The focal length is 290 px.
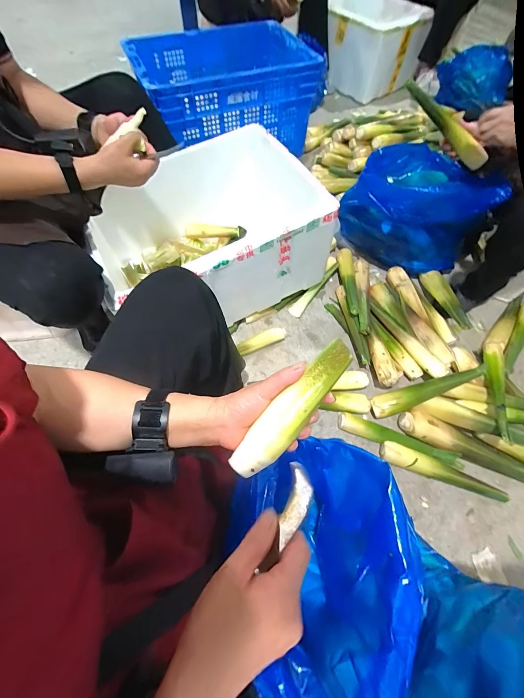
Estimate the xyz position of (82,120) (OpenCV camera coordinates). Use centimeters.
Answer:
(-40.7, -52.0, 67.2)

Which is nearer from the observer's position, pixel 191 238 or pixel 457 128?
pixel 457 128

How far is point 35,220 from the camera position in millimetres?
560

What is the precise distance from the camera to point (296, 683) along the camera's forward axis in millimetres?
361

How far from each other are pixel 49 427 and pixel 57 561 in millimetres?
148

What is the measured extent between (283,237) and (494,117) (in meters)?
0.551

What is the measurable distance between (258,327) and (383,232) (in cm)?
51.1

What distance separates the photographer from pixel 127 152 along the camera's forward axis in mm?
527

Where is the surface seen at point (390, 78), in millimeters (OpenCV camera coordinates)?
(702, -1472, 1598)

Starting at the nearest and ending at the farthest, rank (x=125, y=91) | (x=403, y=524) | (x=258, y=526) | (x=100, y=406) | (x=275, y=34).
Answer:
(x=258, y=526)
(x=100, y=406)
(x=403, y=524)
(x=125, y=91)
(x=275, y=34)

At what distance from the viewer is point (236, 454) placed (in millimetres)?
325

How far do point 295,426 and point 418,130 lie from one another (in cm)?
152.8

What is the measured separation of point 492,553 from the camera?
0.671 m

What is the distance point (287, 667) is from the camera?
1.240ft

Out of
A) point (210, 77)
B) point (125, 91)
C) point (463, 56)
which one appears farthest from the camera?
point (463, 56)

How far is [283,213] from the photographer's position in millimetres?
1052

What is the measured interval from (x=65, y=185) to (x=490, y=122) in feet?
3.051

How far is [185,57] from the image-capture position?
3.510 ft

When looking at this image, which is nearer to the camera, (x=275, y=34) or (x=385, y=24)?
(x=275, y=34)

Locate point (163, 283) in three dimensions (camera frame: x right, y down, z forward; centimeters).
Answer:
(-14.7, -9.7, 44.0)

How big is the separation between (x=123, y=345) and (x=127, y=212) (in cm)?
62.9

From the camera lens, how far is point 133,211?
0.878 meters

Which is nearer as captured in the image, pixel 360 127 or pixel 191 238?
pixel 191 238
